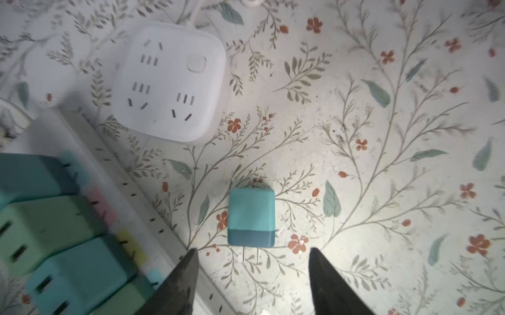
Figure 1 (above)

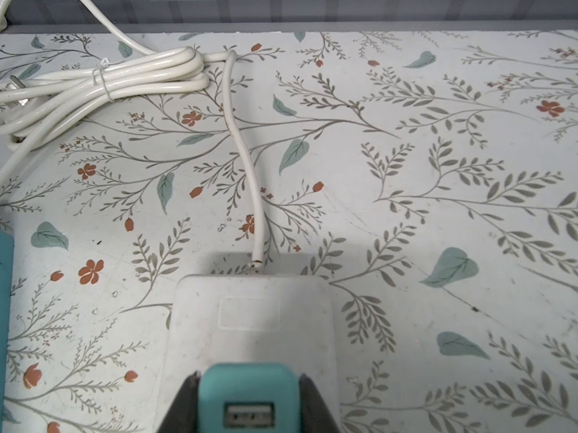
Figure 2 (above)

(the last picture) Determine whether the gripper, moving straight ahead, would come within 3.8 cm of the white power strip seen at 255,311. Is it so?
yes

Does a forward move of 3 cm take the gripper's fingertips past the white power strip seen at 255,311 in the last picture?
no

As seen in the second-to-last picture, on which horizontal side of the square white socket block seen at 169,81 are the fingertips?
right

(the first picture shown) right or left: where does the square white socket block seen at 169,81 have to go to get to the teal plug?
right

